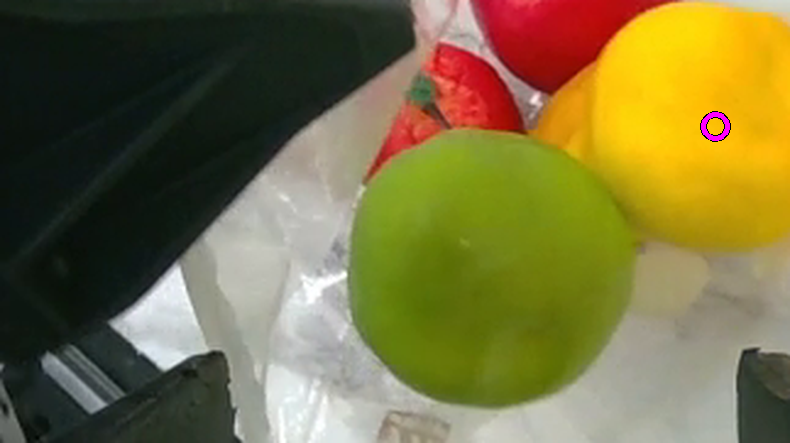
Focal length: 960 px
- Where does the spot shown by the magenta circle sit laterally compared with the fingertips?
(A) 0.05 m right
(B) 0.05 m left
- (A)
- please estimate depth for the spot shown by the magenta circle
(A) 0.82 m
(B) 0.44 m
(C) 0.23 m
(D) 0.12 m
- (C)
